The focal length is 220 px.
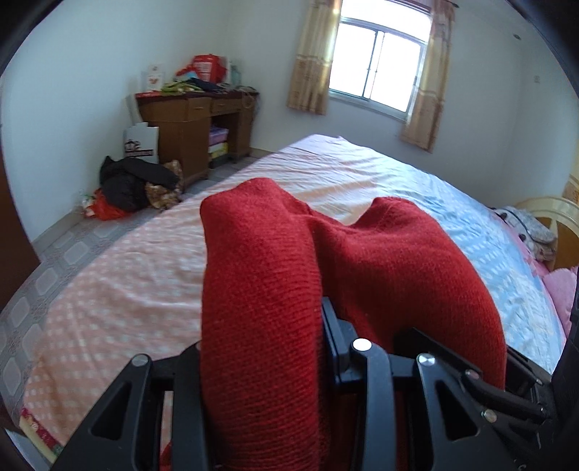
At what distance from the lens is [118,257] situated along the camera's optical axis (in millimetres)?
253

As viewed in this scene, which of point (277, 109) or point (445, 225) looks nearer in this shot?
point (445, 225)

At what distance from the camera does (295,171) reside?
61.4 cm

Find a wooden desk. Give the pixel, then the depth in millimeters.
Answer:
(192, 120), 1320 millimeters

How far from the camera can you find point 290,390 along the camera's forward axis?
2.30 inches

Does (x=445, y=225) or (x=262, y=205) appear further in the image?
(x=445, y=225)

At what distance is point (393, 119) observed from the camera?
1.733 metres

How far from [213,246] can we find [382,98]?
2422 mm

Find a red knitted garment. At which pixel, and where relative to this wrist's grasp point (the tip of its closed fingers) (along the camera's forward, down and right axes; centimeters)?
(261, 290), offset (-5.1, -1.9, -0.8)

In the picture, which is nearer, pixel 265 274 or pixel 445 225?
pixel 265 274

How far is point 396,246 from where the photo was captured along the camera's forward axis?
134mm

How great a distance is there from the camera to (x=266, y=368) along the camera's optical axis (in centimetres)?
6.1

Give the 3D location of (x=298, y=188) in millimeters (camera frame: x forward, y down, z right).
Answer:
(504, -137, 37)

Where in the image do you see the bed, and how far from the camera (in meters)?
(119, 275), 0.227 meters

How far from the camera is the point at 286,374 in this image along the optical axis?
0.201ft

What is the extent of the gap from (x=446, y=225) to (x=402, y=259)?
0.666m

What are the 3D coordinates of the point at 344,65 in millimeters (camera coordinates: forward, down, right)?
(1610, -1841, 627)

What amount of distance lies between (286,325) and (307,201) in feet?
1.361

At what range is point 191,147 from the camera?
146.6 centimetres
